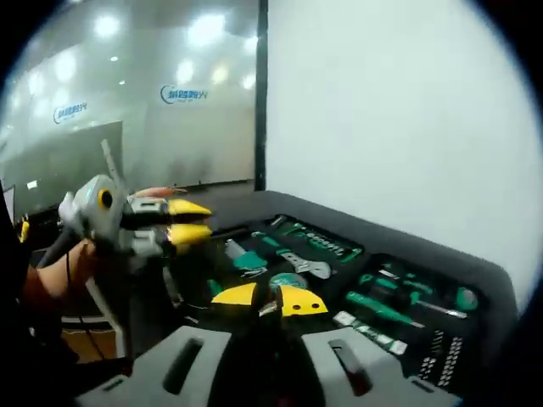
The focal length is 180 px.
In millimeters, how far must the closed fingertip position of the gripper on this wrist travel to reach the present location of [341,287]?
148

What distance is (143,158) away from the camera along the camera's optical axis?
2.223 ft

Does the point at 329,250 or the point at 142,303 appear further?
the point at 329,250

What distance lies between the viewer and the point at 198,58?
66.4 centimetres

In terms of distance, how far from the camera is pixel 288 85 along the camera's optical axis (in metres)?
0.755

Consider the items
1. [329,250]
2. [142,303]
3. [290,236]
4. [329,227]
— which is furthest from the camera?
[329,227]

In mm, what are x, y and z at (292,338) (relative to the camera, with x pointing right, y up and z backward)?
(10, -56, -59)

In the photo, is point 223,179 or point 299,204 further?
point 223,179

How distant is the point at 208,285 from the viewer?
227 mm

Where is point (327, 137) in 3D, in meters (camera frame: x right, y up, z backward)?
(0.232, 0.263, -0.659)

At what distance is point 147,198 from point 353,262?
1.137 ft

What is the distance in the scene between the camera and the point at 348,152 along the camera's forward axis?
59.5 cm

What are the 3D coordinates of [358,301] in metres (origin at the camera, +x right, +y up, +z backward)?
(0.120, -0.131, -0.193)

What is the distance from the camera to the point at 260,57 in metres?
0.826

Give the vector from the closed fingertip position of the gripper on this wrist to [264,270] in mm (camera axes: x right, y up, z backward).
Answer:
(-19, -50, -139)

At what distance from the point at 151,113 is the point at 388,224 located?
108.4 centimetres

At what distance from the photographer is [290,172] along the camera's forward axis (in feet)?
2.867

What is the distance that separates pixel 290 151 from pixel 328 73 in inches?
16.54

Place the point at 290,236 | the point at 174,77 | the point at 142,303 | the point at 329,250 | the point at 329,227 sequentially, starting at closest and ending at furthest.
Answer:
1. the point at 142,303
2. the point at 329,250
3. the point at 290,236
4. the point at 329,227
5. the point at 174,77

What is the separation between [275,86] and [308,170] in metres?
0.520

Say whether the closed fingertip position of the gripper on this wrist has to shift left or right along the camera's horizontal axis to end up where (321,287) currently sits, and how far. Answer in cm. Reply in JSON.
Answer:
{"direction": "right", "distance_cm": 6.3}

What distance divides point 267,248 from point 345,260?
14.7 centimetres

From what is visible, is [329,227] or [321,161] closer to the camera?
[329,227]

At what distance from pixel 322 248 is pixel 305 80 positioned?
28.76 inches

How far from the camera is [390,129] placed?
438 mm

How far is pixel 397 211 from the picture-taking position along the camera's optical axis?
0.471 m

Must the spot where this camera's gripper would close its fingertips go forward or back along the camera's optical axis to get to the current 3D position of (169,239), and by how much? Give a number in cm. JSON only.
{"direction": "forward", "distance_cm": 5.8}
